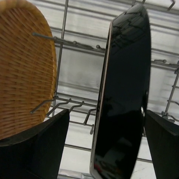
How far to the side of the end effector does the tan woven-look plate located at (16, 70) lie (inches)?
4.2 left
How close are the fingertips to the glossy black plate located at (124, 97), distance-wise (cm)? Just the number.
6.1
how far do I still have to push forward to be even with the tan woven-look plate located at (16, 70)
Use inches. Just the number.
2.0
